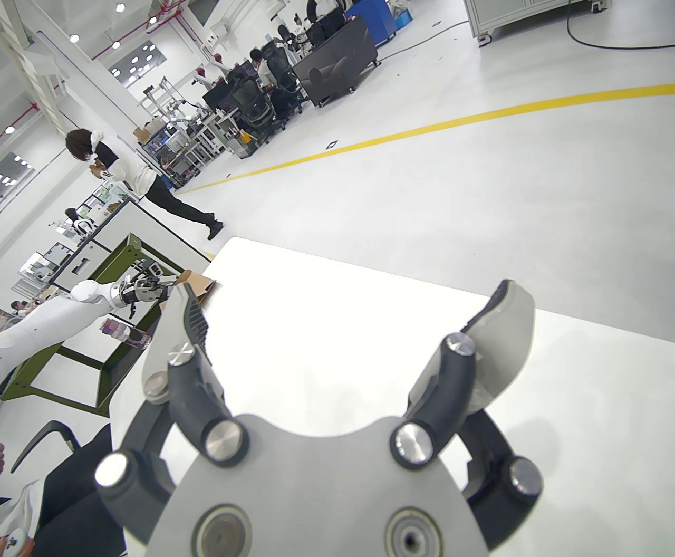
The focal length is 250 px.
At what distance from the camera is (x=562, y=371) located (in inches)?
7.97

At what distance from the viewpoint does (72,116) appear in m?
3.66

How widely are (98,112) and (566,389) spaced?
5.37m

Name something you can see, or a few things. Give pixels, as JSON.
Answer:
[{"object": "carton", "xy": [199, 285]}]

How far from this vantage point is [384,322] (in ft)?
1.09

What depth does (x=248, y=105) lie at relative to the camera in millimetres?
3071

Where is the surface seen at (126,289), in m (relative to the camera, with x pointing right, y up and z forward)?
(-0.573, -0.078, 0.666)

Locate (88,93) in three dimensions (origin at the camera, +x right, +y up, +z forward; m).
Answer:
(-3.543, 2.428, 3.276)

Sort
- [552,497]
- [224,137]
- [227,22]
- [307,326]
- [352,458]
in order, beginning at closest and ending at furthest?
[352,458]
[552,497]
[307,326]
[224,137]
[227,22]

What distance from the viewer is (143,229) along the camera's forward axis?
1.35m

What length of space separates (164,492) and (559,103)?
1.93 meters

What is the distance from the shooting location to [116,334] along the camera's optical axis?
86.9cm

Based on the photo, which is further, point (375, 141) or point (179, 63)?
point (179, 63)

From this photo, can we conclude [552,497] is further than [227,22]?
No

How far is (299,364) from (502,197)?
3.827ft

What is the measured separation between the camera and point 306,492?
0.162 ft

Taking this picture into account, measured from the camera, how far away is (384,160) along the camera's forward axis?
5.990 feet

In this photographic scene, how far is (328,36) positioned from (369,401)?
3.34 metres
